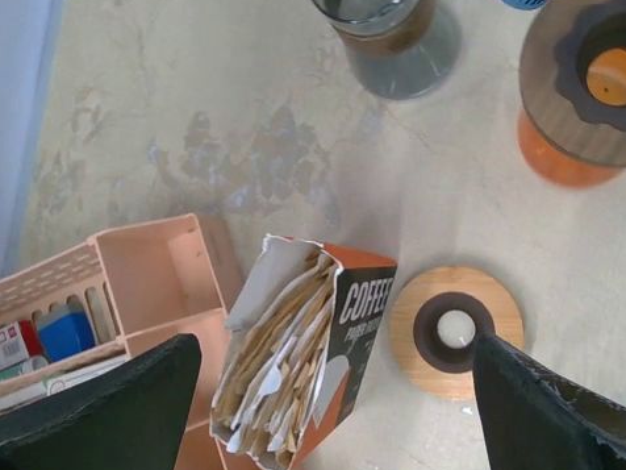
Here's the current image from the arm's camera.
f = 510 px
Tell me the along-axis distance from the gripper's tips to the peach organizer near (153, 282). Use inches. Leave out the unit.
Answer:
7.9
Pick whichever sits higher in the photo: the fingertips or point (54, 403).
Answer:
the fingertips
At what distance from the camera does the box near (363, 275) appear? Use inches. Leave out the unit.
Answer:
13.0
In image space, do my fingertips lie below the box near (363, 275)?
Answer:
yes
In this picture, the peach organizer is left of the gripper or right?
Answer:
left
